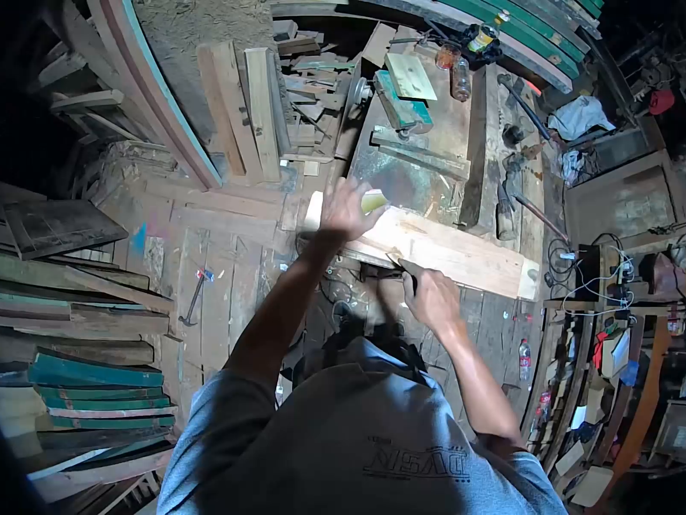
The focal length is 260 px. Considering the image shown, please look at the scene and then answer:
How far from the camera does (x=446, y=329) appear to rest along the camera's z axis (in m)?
0.39

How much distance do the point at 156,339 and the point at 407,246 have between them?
1.54 m

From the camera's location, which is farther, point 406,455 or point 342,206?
point 342,206

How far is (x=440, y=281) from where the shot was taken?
1.412 ft

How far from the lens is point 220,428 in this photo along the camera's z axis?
0.19m

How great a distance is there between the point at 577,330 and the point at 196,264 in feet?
8.27

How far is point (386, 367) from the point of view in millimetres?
500

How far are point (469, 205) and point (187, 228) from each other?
4.594 ft

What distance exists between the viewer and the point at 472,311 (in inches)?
55.30

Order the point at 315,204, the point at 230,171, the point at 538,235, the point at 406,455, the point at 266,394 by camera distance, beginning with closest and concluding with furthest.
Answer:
the point at 406,455
the point at 266,394
the point at 315,204
the point at 538,235
the point at 230,171

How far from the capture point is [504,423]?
0.30m

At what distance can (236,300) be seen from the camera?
1352 mm

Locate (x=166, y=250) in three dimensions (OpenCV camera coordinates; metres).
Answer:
(-1.047, -0.036, 1.306)

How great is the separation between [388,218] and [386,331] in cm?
92.1

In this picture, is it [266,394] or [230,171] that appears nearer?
[266,394]

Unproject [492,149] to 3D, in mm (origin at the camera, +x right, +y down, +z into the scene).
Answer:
(365, -271, 538)

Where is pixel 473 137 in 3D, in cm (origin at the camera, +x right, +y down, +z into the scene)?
(36.5, -34.5, 62.7)

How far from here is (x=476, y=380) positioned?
34.6cm

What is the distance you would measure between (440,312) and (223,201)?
4.191 feet

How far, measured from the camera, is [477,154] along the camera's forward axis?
587mm

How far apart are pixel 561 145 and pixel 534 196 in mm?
1731

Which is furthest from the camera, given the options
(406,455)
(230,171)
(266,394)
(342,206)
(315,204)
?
(230,171)
